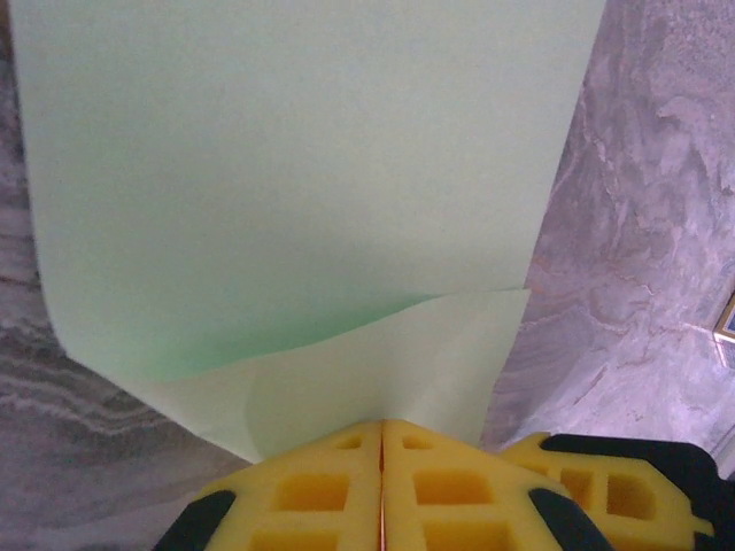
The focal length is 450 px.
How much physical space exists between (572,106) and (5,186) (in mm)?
114

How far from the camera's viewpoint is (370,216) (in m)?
0.081

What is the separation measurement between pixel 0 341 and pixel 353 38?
62 mm

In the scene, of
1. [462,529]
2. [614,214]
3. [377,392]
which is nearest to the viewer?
[462,529]

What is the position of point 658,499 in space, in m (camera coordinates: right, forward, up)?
(0.063, 0.099, -0.050)

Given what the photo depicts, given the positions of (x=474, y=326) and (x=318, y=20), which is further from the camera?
(x=474, y=326)

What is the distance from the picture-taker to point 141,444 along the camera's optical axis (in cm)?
6.8

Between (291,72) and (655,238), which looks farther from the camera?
(655,238)

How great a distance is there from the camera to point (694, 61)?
0.147 meters

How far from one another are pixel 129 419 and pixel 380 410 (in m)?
0.048

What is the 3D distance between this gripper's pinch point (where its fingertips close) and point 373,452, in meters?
0.019

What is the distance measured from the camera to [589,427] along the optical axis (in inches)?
7.72

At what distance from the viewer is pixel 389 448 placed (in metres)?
0.076

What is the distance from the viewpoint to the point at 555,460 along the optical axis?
0.382ft

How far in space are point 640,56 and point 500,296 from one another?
3.12 inches

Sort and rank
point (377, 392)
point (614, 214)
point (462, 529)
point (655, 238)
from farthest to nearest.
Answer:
point (655, 238) > point (614, 214) > point (377, 392) > point (462, 529)

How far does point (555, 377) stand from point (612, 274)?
42 mm

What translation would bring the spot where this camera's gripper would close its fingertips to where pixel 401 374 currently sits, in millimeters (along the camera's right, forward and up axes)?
(5, 4, 14)

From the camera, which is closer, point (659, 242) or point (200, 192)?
point (200, 192)

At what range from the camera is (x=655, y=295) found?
19.6cm

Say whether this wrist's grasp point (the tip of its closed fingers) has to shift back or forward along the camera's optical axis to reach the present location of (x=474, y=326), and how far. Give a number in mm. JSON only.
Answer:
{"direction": "forward", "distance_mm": 18}

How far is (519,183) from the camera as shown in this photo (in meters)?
0.107

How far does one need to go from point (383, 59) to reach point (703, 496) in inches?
4.43

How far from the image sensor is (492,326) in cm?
11.7

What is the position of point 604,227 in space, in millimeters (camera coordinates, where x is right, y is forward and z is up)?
(74, 143, 15)

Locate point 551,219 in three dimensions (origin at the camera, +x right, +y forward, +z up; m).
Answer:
(0.048, 0.122, 0.015)

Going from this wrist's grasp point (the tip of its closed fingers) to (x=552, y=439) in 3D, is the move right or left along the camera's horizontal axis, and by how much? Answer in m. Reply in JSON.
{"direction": "right", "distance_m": 0.048}
